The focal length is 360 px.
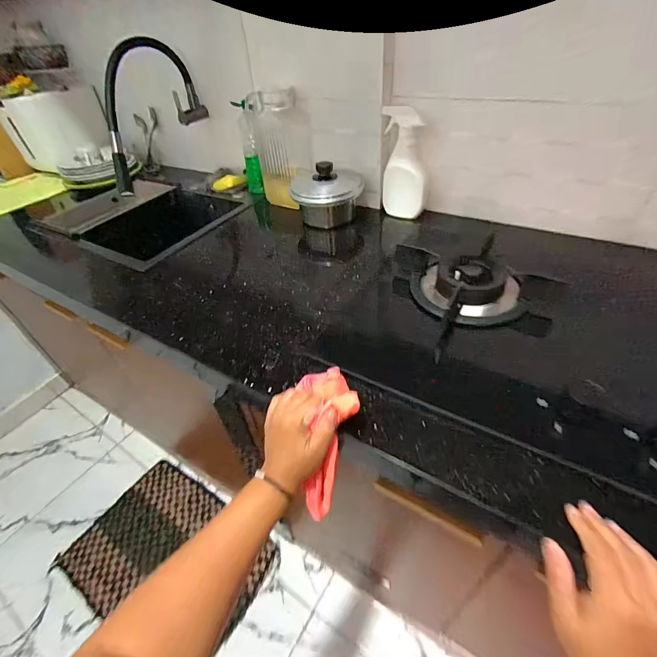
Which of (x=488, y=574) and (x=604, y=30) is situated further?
(x=488, y=574)

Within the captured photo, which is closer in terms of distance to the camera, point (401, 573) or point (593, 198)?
point (593, 198)

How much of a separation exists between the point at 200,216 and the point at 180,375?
961 mm

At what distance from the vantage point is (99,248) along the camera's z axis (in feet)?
3.075

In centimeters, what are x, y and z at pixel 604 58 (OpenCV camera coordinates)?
(47.7, -46.8, 61.6)

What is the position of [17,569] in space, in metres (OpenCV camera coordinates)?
(-1.003, 0.776, 1.147)

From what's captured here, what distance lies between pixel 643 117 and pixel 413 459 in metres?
0.703

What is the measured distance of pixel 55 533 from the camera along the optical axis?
1.210 meters

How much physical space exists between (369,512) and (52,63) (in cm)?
168.8

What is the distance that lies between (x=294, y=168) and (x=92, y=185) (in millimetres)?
701

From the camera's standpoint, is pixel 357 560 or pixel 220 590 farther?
pixel 357 560

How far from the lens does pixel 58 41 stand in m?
1.077

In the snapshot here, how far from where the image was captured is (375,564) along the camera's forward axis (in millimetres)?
1069

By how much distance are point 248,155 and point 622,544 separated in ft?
3.350

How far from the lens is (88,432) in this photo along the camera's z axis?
149.5 cm

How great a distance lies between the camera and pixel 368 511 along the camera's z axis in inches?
44.18

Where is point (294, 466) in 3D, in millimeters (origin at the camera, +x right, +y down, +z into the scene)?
(-38, 154, 397)

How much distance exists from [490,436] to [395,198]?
583 mm

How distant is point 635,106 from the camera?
0.611 metres

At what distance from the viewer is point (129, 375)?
1.668m

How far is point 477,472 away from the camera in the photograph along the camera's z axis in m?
0.391

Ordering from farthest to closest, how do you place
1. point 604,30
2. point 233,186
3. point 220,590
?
point 233,186, point 604,30, point 220,590

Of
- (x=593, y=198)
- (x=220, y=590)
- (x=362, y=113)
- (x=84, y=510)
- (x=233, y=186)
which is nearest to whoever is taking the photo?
(x=220, y=590)
